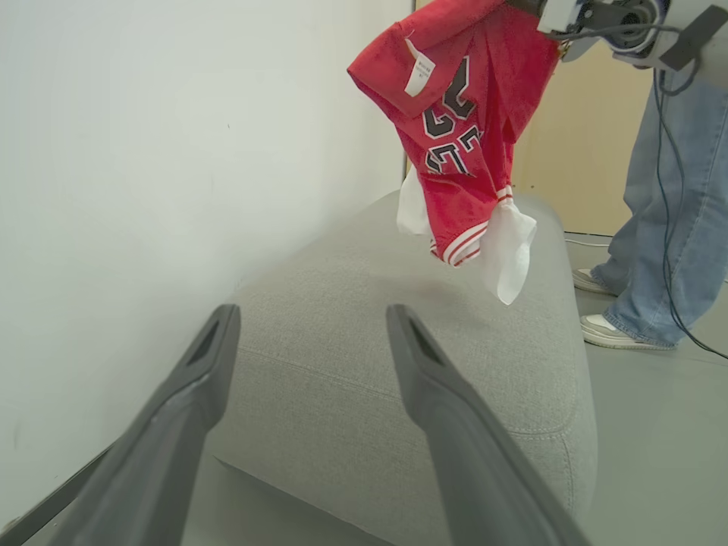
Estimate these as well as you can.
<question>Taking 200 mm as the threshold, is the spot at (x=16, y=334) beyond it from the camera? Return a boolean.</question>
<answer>true</answer>
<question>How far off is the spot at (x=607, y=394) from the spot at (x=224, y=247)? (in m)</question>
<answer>Just about 0.985 m.</answer>
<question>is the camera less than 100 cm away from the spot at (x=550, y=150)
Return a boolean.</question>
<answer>false</answer>
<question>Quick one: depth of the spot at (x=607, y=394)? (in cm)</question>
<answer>It's 90.7 cm away.</answer>
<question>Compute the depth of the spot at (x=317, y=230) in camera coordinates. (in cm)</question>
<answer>Close to 123.4 cm.</answer>
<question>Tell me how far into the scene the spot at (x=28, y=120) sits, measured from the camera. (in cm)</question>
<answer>Close to 46.4 cm.</answer>
